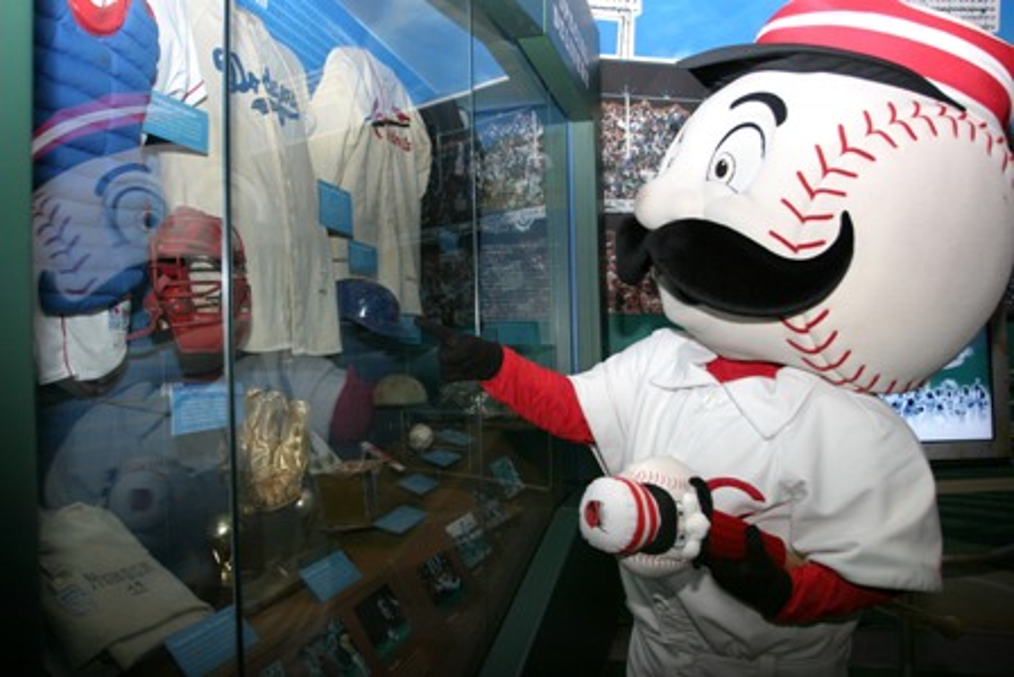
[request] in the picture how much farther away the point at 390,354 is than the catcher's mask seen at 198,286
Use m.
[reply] ~0.62 meters
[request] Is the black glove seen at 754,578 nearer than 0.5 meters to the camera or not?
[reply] nope
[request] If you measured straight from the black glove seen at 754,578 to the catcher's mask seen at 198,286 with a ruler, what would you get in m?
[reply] ~1.09 meters
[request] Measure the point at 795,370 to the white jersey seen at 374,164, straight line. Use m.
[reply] ~1.21 meters
